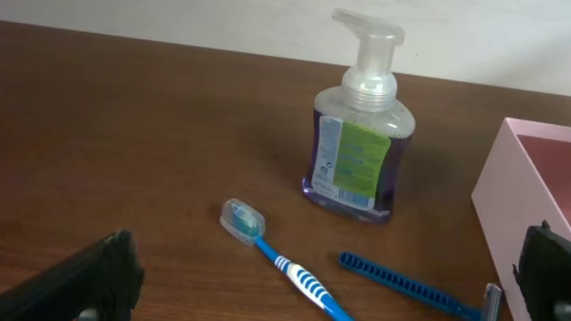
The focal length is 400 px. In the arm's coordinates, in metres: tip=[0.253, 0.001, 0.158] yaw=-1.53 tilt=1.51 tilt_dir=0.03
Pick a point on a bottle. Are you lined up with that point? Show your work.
Bottle: at (365, 123)
Going straight down, the gripper lands: below the picture
Error right in the picture ≈ 0.033 m
Error up in the picture ≈ 0.183 m
Picture right, in the arm's axes = (cos(yaw), sin(yaw)) = (cos(-1.53), sin(-1.53)) = (0.041, -0.999)
Picture up, in the arm's axes = (-sin(yaw), cos(yaw)) = (0.999, 0.041)
Move = error right × picture right + error up × picture up = 0.033 × (0.041, -0.999) + 0.183 × (0.999, 0.041) = (0.184, -0.025) m
New position = tip + move = (0.253, 0.001) + (0.184, -0.025) = (0.437, -0.024) m
Distance to move = √(0.184² + (-0.025)²) = 0.186 m
Lined up (within 0.02 m)? 0.186 ≥ 0.02, so no
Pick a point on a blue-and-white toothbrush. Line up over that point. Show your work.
Blue-and-white toothbrush: at (241, 218)
Going straight down, the gripper lands: below the picture
Error right in the picture ≈ -0.050 m
Error up in the picture ≈ 0.155 m
Picture right, in the arm's axes = (cos(yaw), sin(yaw)) = (cos(-1.53), sin(-1.53)) = (0.041, -0.999)
Picture up, in the arm's axes = (-sin(yaw), cos(yaw)) = (0.999, 0.041)
Move = error right × picture right + error up × picture up = -0.050 × (0.041, -0.999) + 0.155 × (0.999, 0.041) = (0.153, 0.056) m
New position = tip + move = (0.253, 0.001) + (0.153, 0.056) = (0.406, 0.057) m
Distance to move = √(0.153² + 0.056²) = 0.163 m
Already lined up (within 0.02 m)? 0.163 ≥ 0.02, so no
